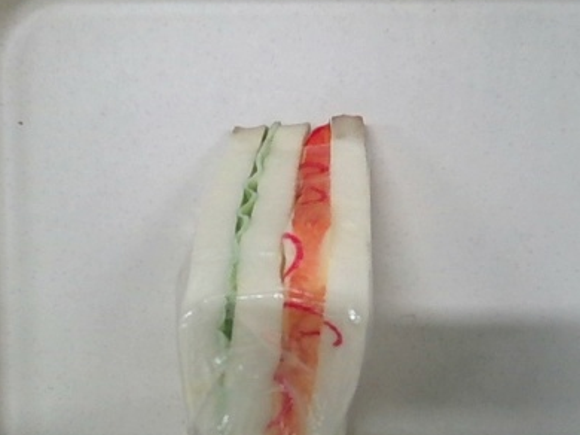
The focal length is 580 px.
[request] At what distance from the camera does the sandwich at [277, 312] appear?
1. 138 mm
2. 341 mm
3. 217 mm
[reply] 1. 138 mm
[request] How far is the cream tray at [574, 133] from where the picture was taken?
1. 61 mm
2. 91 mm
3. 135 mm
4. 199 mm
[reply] 4. 199 mm
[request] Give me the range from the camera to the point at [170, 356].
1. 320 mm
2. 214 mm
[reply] 2. 214 mm
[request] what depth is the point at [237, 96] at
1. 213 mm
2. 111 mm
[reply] 1. 213 mm
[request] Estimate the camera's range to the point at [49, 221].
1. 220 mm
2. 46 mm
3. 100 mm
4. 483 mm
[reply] 1. 220 mm
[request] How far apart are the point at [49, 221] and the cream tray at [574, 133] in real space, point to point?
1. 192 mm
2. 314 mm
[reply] 1. 192 mm
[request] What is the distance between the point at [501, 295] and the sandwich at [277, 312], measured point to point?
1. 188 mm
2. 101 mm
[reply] 2. 101 mm
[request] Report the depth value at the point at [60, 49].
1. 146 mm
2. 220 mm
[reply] 2. 220 mm
